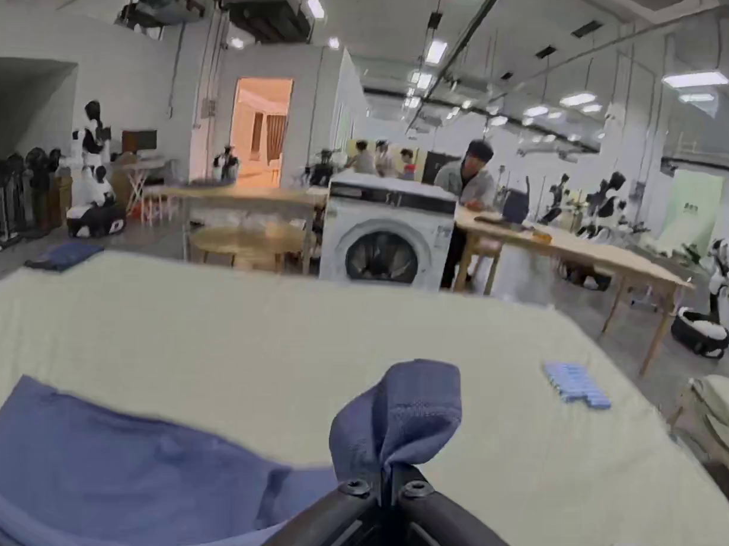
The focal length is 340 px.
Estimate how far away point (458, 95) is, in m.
6.979
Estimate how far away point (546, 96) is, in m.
6.348
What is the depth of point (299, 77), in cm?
493.7
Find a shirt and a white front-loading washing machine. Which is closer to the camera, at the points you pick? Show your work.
Shirt: at (482, 186), depth: about 232.9 cm
White front-loading washing machine: at (387, 230), depth: about 148.8 cm
Compare the depths: 148.8 < 232.9
Answer: white front-loading washing machine
